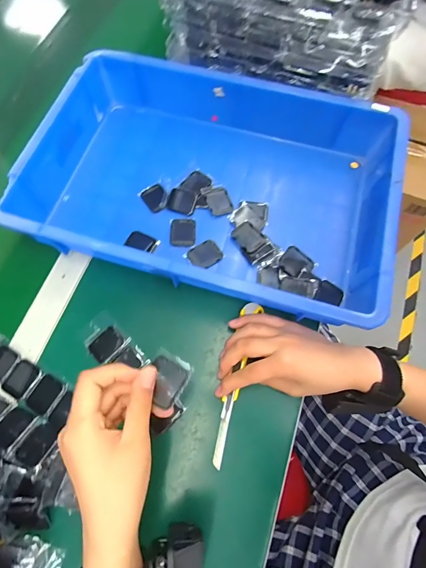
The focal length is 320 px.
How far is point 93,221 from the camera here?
0.423m

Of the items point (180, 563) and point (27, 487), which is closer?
point (180, 563)

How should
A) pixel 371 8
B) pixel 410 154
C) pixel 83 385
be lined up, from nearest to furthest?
pixel 83 385 → pixel 371 8 → pixel 410 154

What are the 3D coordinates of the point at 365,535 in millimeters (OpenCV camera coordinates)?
(187, 309, 405)

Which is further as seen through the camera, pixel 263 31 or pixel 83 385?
pixel 263 31

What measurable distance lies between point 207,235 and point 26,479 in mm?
327

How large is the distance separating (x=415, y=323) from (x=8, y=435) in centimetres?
118.8

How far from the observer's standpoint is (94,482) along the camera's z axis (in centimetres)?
22.7

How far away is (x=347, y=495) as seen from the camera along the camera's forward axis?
45.5cm

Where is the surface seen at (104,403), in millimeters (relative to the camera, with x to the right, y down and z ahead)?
(-88, 97, 261)

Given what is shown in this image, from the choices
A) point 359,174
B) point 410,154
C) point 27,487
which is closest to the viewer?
point 27,487

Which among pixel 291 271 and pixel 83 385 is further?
pixel 291 271

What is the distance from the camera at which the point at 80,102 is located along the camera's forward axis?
0.437 meters

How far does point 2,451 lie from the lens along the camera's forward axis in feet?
1.058

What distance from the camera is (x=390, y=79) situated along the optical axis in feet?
2.781

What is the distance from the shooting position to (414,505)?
0.403 m

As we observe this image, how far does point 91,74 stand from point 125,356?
391 mm

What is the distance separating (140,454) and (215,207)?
0.304 meters

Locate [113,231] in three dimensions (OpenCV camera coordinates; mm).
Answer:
(-130, -70, 419)

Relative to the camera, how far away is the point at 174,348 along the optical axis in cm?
41.8

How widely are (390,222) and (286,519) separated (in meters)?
0.504

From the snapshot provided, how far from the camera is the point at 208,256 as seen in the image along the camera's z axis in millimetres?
405

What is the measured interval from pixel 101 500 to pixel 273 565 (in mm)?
389
